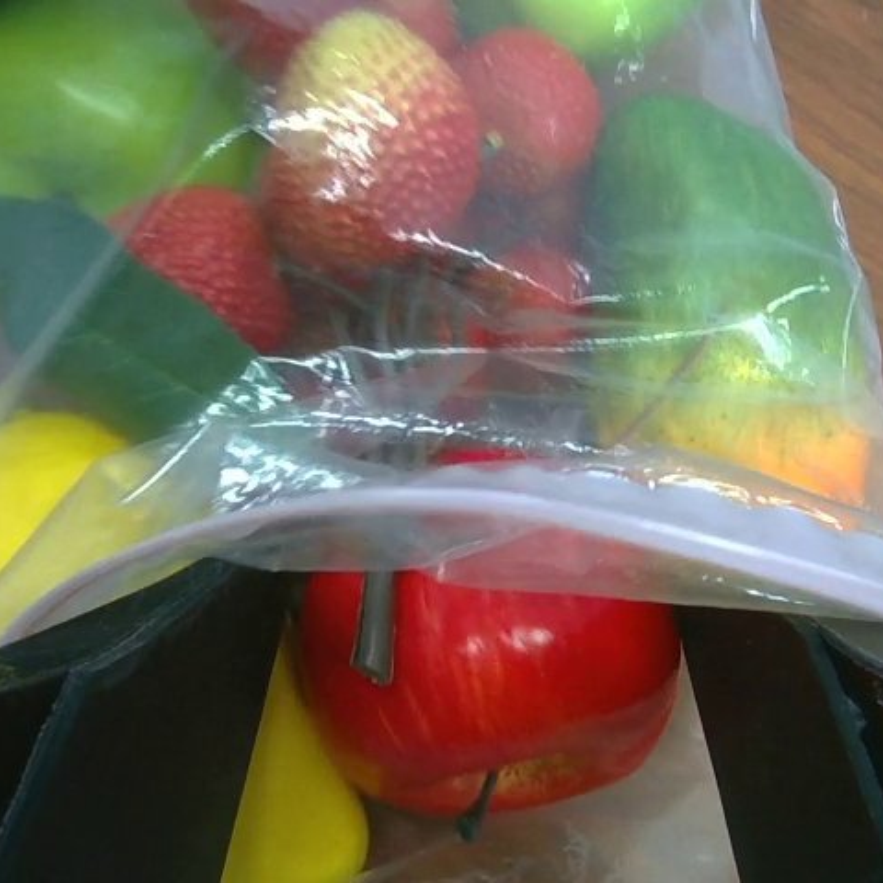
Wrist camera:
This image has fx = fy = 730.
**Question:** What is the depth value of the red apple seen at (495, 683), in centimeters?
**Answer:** 11.6 cm

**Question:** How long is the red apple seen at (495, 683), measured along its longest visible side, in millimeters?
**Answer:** 69 mm

